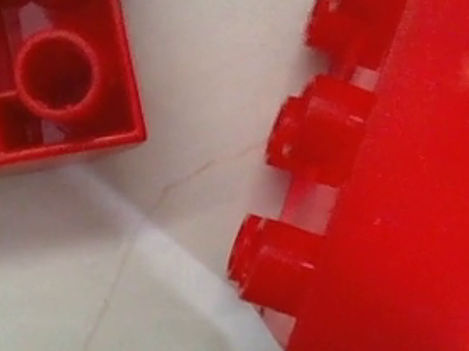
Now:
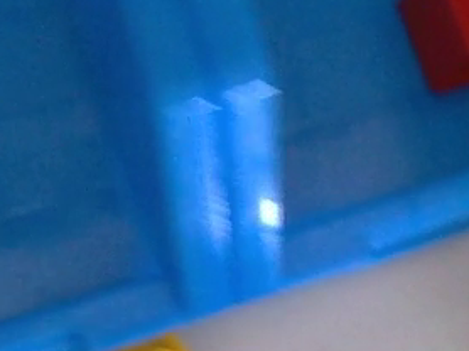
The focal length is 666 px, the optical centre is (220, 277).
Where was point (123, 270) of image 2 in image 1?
out of view
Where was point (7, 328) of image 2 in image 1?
out of view
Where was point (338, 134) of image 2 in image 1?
out of view
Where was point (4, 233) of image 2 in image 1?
out of view
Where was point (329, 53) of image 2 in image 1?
out of view
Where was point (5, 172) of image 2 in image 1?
out of view
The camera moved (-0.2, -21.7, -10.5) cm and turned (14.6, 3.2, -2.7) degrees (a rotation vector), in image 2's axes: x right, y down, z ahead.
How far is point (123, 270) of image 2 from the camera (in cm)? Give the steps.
Same point in image 1: out of view, so can't triangulate
Depth ~ 22.0 cm
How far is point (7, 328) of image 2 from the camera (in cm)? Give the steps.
Same point in image 1: out of view, so can't triangulate
Depth ~ 16.4 cm
